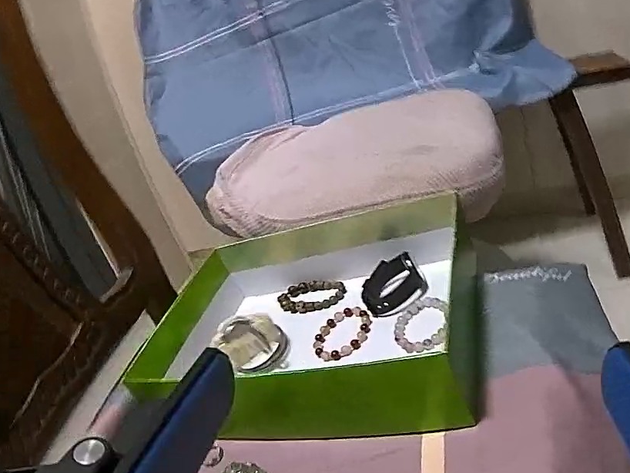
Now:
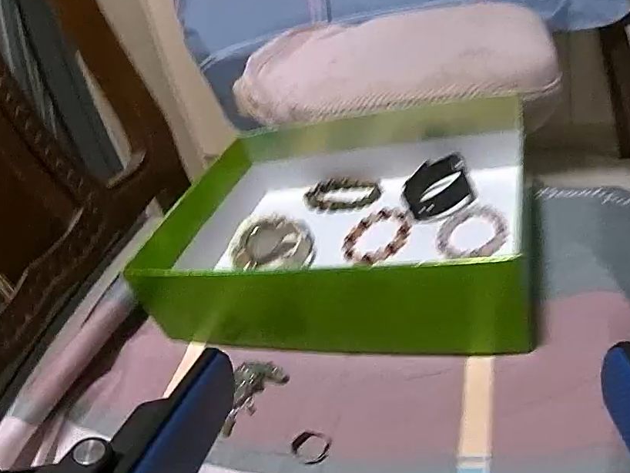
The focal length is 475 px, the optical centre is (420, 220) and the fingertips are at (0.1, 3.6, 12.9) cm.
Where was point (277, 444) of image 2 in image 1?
out of view
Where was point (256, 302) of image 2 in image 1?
[242, 401]
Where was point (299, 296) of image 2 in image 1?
[279, 393]
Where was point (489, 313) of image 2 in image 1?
[439, 396]
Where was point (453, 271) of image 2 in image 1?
[406, 363]
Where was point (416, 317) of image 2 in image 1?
[373, 405]
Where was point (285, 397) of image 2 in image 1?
out of view
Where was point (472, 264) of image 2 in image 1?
[422, 356]
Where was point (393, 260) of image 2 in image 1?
[357, 355]
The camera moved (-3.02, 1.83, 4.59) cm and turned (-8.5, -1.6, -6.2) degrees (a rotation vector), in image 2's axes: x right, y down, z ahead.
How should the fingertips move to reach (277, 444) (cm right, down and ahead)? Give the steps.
Same point in image 1: out of view, so can't triangulate
Depth ≈ 24.1 cm
Right of the camera ≈ -8.2 cm
Down from the camera ≈ 12.8 cm
Offset = (right, down, depth) − fingertips = (-8.2, 12.8, 24.1) − (0.1, 3.6, 12.9) = (-8.3, 9.2, 11.2) cm
Between the fingers? no
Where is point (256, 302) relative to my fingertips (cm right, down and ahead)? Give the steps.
Same point in image 1: (242, 401)
Lens distortion: too large to triangulate
Depth ≈ 27.0 cm
Right of the camera ≈ -9.8 cm
Down from the camera ≈ 4.9 cm
Offset = (right, down, depth) − fingertips = (-9.8, 4.9, 27.0) − (0.1, 3.6, 12.9) = (-9.9, 1.3, 14.1) cm
Between the fingers? no
